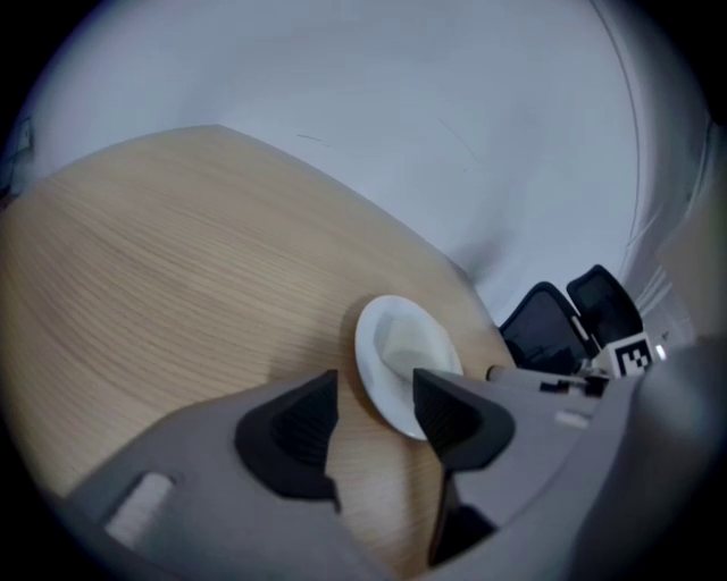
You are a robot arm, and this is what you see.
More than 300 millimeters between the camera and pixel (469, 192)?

Yes

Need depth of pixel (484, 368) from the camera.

About 277 millimeters

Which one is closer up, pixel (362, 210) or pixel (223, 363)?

Pixel (223, 363)

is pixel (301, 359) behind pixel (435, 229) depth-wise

No

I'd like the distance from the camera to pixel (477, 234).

About 539 millimeters

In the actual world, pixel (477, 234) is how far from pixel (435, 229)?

About 169 millimeters

